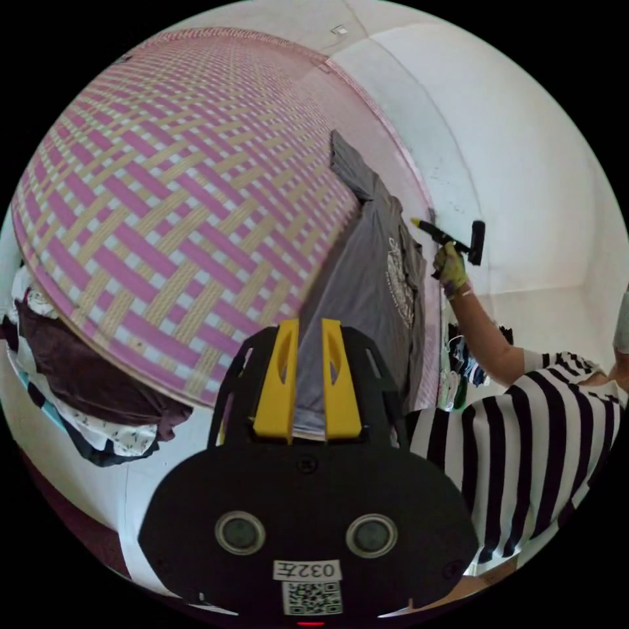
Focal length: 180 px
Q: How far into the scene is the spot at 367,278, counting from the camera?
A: 30.7 centimetres, roughly.
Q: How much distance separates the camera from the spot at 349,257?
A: The camera is 27.0 centimetres from the spot at 349,257.
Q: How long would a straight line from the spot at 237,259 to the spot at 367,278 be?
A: My estimate is 22.2 centimetres.
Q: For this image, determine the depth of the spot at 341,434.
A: It's roughly 6.0 centimetres from the lens.
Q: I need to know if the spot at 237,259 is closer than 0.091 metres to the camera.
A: Nope.
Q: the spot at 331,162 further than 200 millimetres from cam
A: Yep.
